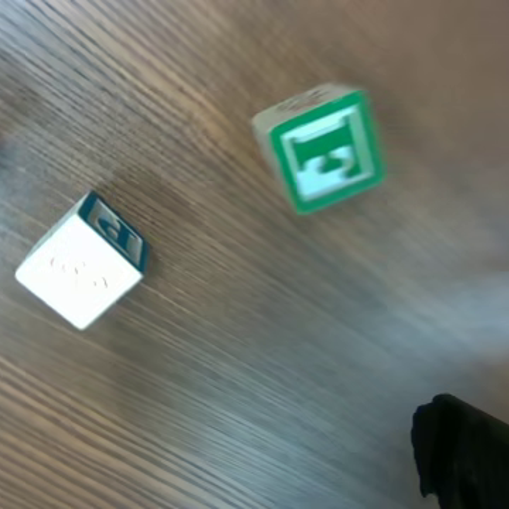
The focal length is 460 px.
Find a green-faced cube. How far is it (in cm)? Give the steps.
Location: (314, 132)
Edges: (275, 166), (372, 125)
Size in pixels = √((372 - 275)² + (166 - 125)²) = 105 px
True size ≈ 3.1 cm
Distance = focal length × true size / size in pixels = 460 × 3.1 / 105 = 13.6 cm
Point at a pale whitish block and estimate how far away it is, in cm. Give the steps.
Location: (82, 267)
Edges: (46, 303), (127, 222)
Size in pixels = √((127 - 46)² + (303 - 222)²) = 115 px
True size ≈ 4.0 cm
Distance = focal length × true size / size in pixels = 460 × 4.0 / 115 = 16.0 cm
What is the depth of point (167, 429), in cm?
21.8
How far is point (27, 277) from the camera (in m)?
0.148
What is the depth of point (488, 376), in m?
0.217
